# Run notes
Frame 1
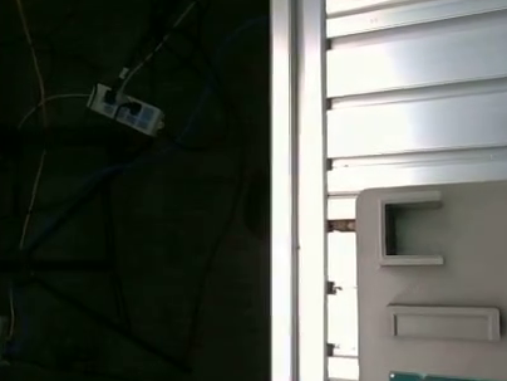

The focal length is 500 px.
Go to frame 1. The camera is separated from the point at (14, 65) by 51.6 inches.
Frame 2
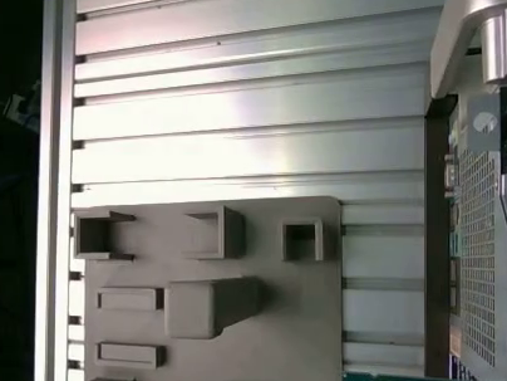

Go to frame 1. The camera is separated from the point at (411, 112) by 11.5 inches.
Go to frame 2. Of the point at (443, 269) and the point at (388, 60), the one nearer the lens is the point at (443, 269).
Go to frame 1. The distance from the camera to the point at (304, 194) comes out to 11.6 inches.
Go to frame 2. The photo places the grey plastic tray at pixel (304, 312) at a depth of 13.3 inches.
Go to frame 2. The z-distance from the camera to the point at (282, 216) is 13.8 inches.
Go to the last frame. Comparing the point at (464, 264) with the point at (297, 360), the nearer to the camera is the point at (464, 264).
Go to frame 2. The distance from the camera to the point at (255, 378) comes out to 13.2 inches.
